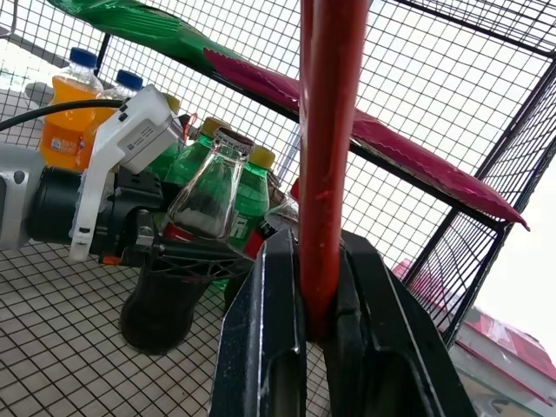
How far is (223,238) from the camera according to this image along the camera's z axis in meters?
0.259

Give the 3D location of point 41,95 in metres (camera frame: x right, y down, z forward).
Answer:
(-0.363, -0.171, 0.519)

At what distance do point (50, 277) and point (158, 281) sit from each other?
113mm

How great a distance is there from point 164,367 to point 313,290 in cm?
23.7

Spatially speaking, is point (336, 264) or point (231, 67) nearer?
point (336, 264)

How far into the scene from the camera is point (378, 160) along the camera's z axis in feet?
0.506

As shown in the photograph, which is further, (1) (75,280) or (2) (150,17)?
(1) (75,280)

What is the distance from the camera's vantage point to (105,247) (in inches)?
8.54

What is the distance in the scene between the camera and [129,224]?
0.728 feet

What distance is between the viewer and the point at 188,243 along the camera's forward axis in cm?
23.2

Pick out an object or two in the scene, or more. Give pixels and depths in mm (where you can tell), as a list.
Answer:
- red bottle opener [329,130]: 57 mm
- glass bottle [205,195]

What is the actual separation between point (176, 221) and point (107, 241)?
0.047m

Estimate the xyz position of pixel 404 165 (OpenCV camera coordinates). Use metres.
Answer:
(0.053, -0.017, 0.143)

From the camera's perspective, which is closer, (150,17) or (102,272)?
(150,17)

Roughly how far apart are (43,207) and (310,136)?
0.204 metres

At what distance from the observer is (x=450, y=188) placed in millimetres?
136

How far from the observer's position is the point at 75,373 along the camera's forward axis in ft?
0.720

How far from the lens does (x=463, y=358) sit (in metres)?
0.451
